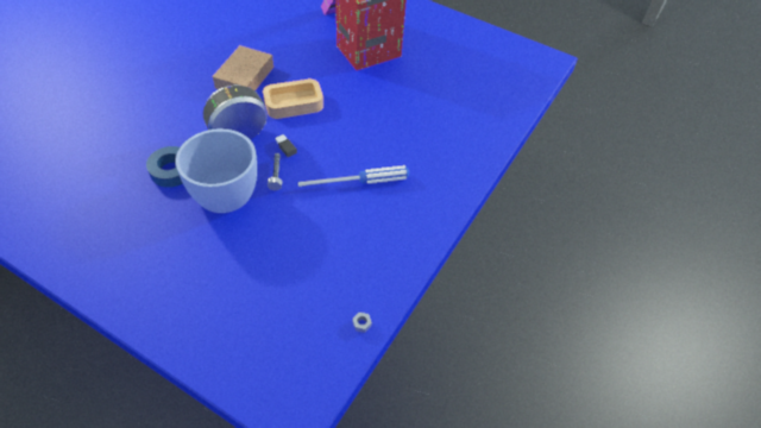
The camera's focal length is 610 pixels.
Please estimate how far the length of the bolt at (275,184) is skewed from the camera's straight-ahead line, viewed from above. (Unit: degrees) 6 deg
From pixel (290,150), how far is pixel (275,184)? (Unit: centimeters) 6.8 centimeters
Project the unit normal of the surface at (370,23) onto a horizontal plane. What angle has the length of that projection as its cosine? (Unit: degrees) 0 deg
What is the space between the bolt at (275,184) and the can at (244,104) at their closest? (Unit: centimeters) 4.6 centimeters
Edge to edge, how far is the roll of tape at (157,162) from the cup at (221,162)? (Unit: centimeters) 1.1 centimeters
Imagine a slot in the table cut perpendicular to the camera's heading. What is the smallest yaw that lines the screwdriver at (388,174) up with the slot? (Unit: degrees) 11 deg
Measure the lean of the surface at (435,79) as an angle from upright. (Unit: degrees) 90 deg
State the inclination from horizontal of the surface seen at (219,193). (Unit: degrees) 87 deg
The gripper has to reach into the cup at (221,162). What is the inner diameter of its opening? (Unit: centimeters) 9.2 centimeters
